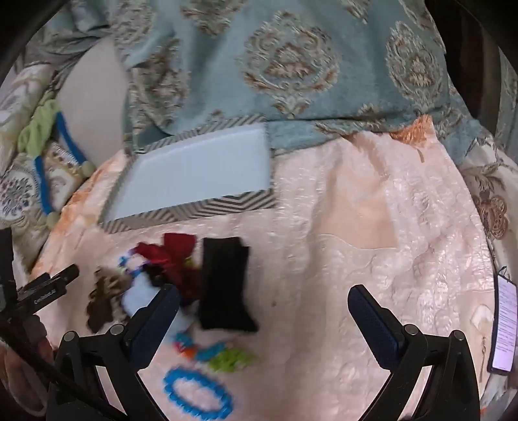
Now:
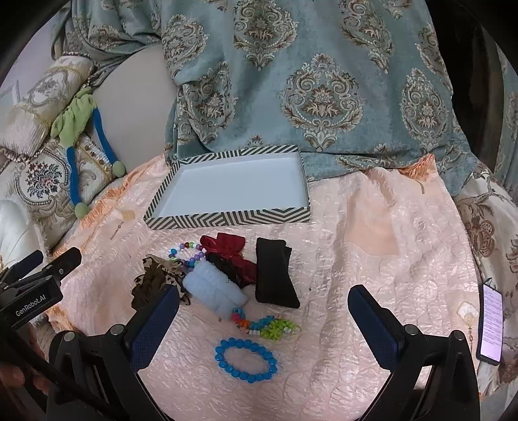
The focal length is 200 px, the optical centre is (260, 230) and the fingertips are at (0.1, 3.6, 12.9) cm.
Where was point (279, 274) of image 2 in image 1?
[229, 286]
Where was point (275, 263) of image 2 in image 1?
[224, 271]
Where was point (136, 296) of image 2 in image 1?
[87, 315]
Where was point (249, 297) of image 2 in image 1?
[194, 318]
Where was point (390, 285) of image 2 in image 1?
[387, 291]
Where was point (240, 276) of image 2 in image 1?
[184, 290]
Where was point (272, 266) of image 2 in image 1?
[220, 276]
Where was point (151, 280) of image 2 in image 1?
[98, 298]
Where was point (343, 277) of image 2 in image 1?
[319, 286]
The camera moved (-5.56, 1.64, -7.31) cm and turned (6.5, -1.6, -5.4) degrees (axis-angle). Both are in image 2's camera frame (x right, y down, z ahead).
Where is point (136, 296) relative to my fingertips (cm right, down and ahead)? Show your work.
Match in image 1: (87, 315)
Lens distortion: too large to triangulate
Estimated depth ≈ 24.6 cm
Right of the camera ≈ -18.7 cm
Down from the camera ≈ 10.0 cm
From the fingertips = (right, down, depth) − fingertips = (-18.7, 10.0, 24.6) − (0.1, 3.6, 12.9) = (-18.8, 6.4, 11.7) cm
Between the fingers? no
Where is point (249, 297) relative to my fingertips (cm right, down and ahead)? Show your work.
Match in image 1: (194, 318)
Lens distortion: too large to triangulate
Estimated depth ≈ 25.4 cm
Right of the camera ≈ -1.6 cm
Down from the camera ≈ 8.9 cm
From the fingertips = (right, down, depth) − fingertips = (-1.6, 8.9, 25.4) − (0.1, 3.6, 12.9) = (-1.7, 5.3, 12.5) cm
Between the fingers? no
